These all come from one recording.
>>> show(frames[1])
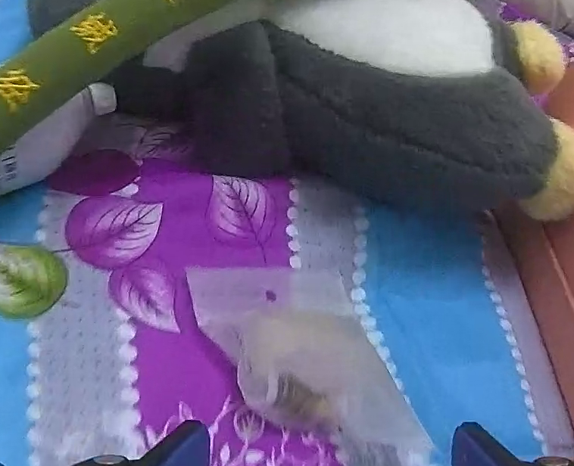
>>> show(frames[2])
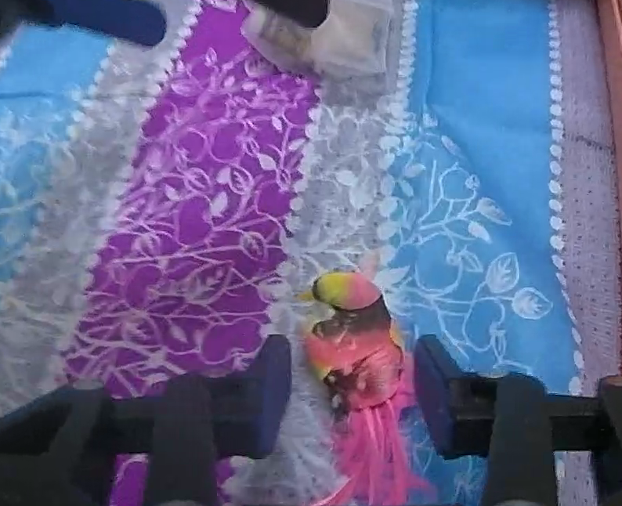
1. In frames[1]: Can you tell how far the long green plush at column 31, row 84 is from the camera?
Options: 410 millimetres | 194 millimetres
194 millimetres
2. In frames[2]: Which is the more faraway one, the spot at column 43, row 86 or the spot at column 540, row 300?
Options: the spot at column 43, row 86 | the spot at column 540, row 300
the spot at column 43, row 86
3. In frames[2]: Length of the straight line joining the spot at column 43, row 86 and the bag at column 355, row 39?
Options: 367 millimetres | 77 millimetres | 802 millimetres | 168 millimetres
168 millimetres
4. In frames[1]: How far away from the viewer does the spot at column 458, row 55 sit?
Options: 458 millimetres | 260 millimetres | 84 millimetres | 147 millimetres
260 millimetres
